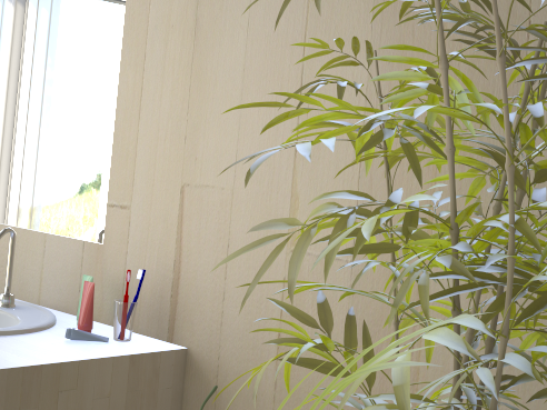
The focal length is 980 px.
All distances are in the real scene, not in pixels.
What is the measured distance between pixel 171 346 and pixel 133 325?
17 centimetres

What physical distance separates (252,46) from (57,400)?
91 cm

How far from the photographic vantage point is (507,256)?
1088 millimetres

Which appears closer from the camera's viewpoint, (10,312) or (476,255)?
(476,255)

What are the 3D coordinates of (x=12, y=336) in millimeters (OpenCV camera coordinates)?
(-622, 311, 2371)

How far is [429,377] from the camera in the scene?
1.96 metres

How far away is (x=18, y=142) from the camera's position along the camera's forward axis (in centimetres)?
294

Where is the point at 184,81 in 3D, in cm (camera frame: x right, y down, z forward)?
(-23, -31, 246)

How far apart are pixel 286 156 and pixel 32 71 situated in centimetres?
105

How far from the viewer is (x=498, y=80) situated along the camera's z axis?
1.87 m

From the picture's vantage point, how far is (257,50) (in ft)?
7.52

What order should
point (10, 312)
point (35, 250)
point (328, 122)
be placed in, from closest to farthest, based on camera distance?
point (328, 122)
point (10, 312)
point (35, 250)

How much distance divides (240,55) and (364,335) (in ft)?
3.55

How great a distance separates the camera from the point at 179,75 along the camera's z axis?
2.47m

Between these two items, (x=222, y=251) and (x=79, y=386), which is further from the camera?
(x=222, y=251)

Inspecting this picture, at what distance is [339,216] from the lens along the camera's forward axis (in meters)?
1.56

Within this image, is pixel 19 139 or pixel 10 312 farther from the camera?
pixel 19 139

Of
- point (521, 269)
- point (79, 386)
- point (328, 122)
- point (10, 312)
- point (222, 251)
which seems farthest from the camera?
point (10, 312)

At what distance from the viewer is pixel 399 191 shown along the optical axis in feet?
4.47

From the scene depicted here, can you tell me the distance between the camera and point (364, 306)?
2.07 m

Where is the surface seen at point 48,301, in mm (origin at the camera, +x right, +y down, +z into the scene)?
(-637, 272, 2807)

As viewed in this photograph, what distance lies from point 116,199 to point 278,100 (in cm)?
61

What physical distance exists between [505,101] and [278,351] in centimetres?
124
